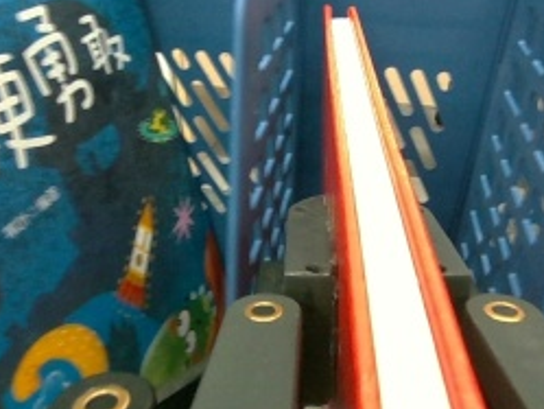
In this picture, how far from the camera is the point at (110, 158)? Give it in inches. Roughly is fine. Number only. 7
Work out how far the point at (116, 324) is from the camera's viewpoint. Give it in inches. Roughly is fine. Number only. 7
Need depth of the point at (160, 248) from the camera. Give it in inches. Roughly is fine. Number only. 8
For the log: distance between the point at (178, 224) and the point at (438, 101)? Give it in inches. Roughly is fine. Number only. 5
For my depth test, please say which of the point at (178, 224) and the point at (379, 16) is the farther object. point at (178, 224)
How much distance lies between the point at (160, 248) and the point at (379, 16), point to point? Give it in inches. Roughly is fine. Number only. 5
Quick one: depth of the point at (221, 62)? Give it in inches. Roughly is fine. Number only. 8
How far into the scene is the point at (438, 101), counting from the camera? Give it in inches. Roughly is fine. Number only. 8
